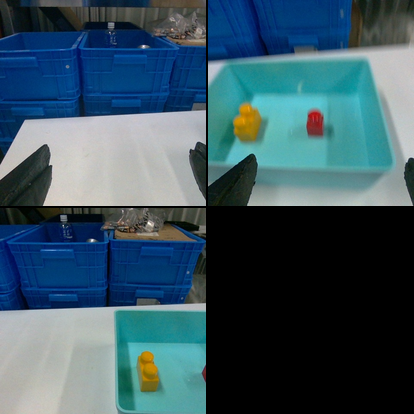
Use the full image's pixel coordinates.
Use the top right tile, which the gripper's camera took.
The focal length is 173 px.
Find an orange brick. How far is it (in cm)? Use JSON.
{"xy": [246, 123], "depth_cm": 32.2}
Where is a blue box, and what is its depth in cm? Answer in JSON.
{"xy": [376, 106], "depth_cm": 27.0}
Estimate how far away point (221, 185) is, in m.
0.072
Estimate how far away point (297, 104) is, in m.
0.389
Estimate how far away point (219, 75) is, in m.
0.346
